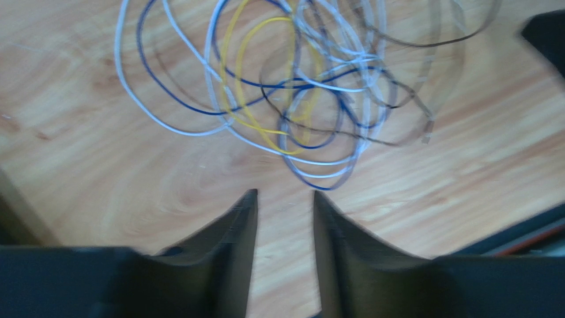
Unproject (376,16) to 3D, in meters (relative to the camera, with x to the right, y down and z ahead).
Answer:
(0.066, -0.106, 0.207)

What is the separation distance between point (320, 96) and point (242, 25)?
0.076 metres

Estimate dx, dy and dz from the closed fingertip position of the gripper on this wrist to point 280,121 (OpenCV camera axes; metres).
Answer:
(-0.004, -0.050, 0.075)

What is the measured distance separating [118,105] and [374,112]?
0.196 metres

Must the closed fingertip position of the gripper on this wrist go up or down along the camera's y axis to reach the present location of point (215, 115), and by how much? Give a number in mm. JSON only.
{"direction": "up", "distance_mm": 54}

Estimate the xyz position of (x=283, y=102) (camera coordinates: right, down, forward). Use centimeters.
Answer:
(-0.3, -4.5, 22.0)

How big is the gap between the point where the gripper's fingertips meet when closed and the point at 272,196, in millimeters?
94

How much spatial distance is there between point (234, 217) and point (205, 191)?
0.143m

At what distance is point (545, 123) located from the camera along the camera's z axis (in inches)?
9.46

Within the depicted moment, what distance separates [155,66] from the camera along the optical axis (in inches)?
8.13

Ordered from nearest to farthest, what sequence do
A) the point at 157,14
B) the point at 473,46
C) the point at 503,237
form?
the point at 157,14 → the point at 473,46 → the point at 503,237

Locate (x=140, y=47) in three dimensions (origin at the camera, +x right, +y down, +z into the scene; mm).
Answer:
(-104, -81, 202)

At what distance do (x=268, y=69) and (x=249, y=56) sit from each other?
0.055 ft

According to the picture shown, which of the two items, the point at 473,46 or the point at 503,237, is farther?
the point at 503,237

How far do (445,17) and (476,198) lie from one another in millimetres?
157

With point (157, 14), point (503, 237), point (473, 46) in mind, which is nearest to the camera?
point (157, 14)

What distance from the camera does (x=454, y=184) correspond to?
0.823ft

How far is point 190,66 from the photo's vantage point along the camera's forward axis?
20.8cm

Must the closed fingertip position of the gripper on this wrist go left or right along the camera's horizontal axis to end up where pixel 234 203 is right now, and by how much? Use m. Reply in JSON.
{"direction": "left", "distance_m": 0.043}

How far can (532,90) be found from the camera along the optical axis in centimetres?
23.1

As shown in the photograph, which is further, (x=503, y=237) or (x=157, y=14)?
(x=503, y=237)

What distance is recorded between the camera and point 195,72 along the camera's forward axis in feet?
0.687

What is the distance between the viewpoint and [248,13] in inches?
7.90

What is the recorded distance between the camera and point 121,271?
31 mm

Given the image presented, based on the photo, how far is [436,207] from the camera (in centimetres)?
25.6

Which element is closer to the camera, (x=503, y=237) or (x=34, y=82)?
(x=34, y=82)

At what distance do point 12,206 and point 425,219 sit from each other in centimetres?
34.9
